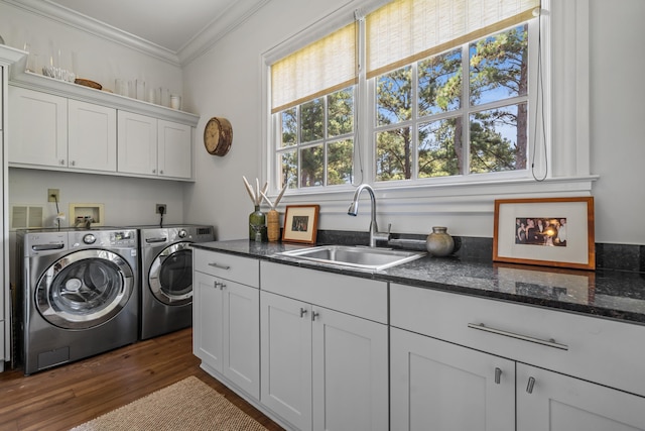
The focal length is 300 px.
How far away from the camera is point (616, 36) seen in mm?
1111

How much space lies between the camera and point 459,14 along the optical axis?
5.02ft

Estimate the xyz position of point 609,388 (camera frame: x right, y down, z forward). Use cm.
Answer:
(67, 40, 70)

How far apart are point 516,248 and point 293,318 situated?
1.01 meters

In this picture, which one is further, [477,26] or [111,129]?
[111,129]

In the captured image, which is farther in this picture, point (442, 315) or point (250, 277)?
point (250, 277)

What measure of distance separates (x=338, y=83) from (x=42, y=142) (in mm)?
2339

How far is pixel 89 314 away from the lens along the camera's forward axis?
2.28 meters

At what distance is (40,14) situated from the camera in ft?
8.41

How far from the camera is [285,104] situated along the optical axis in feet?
7.90

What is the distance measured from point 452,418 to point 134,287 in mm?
2509

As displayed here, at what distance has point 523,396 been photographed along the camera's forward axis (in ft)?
2.64

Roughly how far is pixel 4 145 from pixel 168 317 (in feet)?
5.61

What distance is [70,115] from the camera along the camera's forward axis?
2479mm

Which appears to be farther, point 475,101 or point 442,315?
point 475,101

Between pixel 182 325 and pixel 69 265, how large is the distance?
1.07 meters

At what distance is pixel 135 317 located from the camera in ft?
8.28

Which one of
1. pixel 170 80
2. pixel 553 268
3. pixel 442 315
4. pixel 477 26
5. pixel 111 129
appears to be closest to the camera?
pixel 442 315

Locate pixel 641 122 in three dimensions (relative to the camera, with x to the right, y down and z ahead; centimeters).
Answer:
(114, -33, 107)

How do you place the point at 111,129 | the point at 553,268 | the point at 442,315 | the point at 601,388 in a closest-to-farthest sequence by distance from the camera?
the point at 601,388, the point at 442,315, the point at 553,268, the point at 111,129

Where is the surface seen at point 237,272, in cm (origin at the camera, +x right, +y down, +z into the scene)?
(-48, 32, 170)

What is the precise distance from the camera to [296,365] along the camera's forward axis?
4.53 ft

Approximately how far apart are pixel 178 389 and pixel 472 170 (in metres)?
2.13
